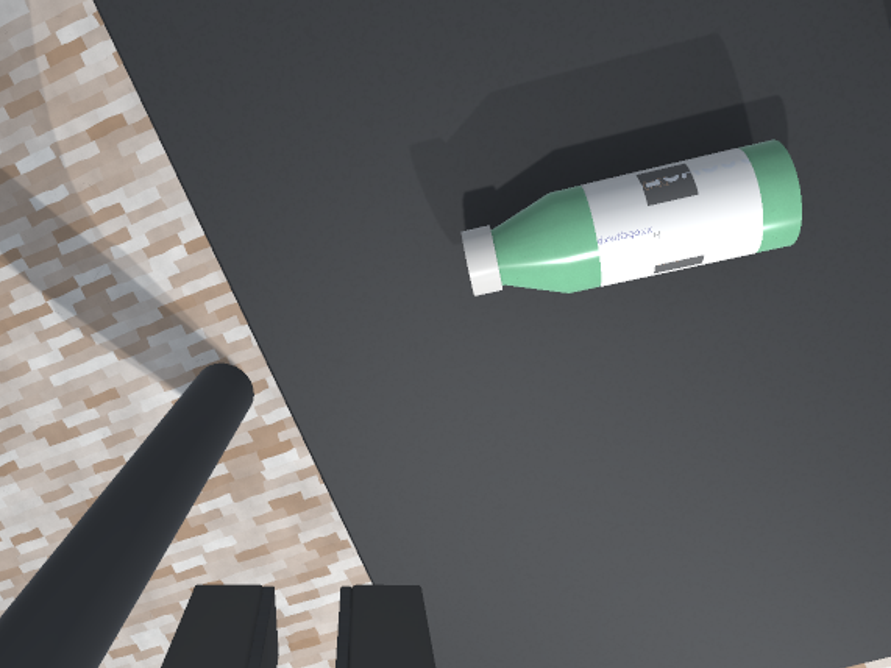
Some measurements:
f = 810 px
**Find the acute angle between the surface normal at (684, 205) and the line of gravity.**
23 deg

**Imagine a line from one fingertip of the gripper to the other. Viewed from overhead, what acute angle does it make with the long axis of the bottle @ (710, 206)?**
14 deg

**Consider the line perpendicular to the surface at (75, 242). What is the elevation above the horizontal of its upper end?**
90 deg

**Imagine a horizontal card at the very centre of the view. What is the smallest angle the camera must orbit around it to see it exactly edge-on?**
72 deg

